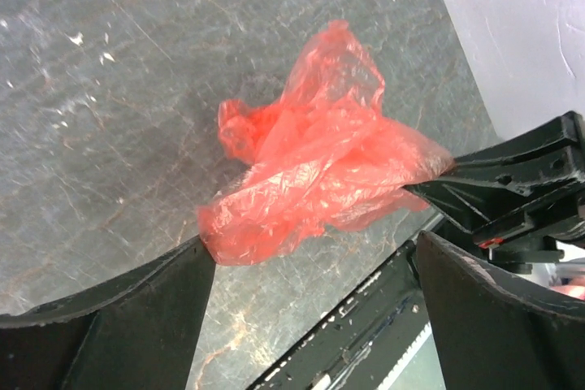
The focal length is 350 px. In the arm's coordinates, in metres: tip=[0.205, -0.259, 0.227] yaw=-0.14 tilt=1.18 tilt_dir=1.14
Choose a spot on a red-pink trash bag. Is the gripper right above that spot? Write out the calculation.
Red-pink trash bag: pixel (334, 158)
Going straight down, the gripper lands at: (185, 256)
Error right in the image: about 0.036 m
Error up in the image: about 0.052 m
Image right, in the arm's axes = (cos(yaw), sin(yaw)) = (cos(-0.14), sin(-0.14)) = (0.990, -0.140)
Image up, in the arm's axes = (-sin(yaw), cos(yaw)) = (0.140, 0.990)
Move = error right * image right + error up * image up = 0.036 * (0.990, -0.140) + 0.052 * (0.140, 0.990) = (0.043, 0.046) m
Goal = tip + move = (0.205, -0.259) + (0.043, 0.046) = (0.248, -0.213) m
Distance to move = sqrt(0.043^2 + 0.046^2) = 0.063 m
Lined up (within 0.02 m)? 0.063 >= 0.02, so no
